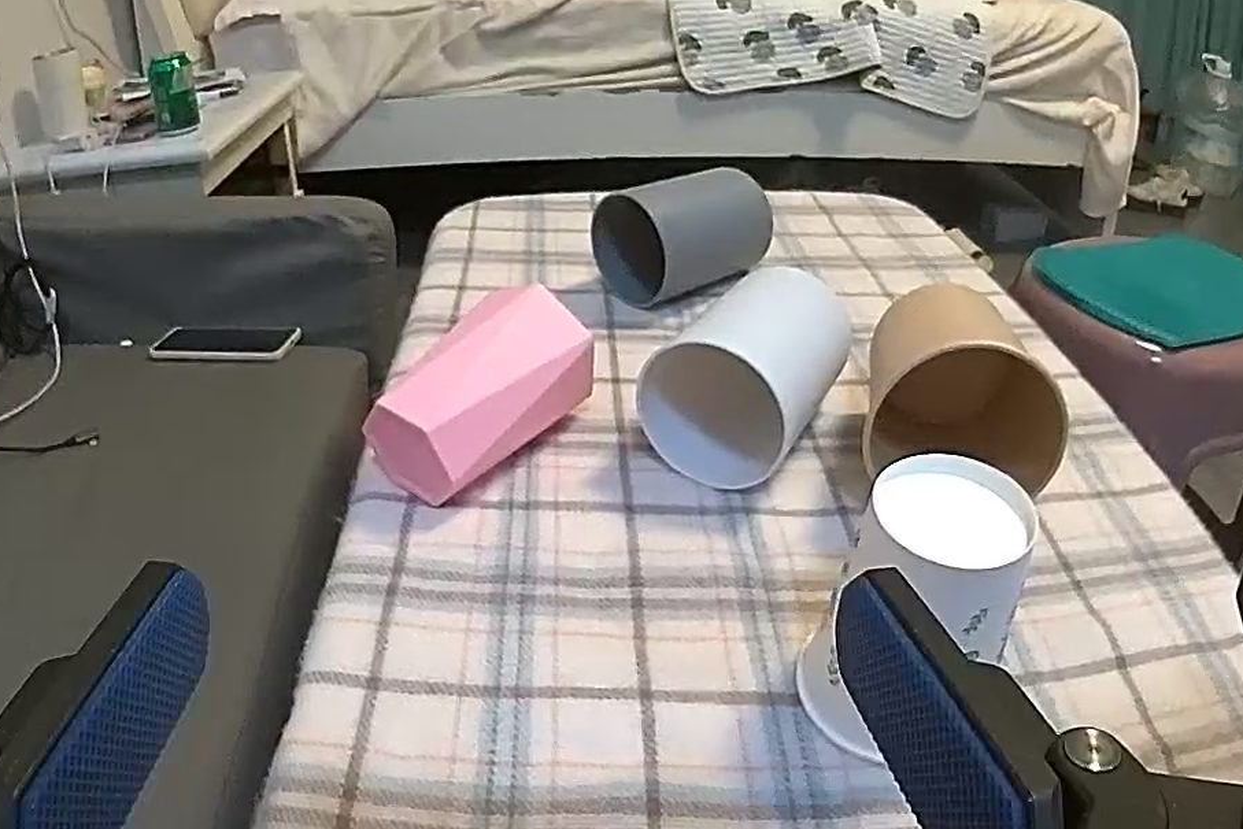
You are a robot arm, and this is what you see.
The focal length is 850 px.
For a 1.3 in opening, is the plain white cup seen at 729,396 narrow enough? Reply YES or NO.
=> NO
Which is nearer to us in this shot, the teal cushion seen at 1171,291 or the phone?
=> The nearer one is the teal cushion.
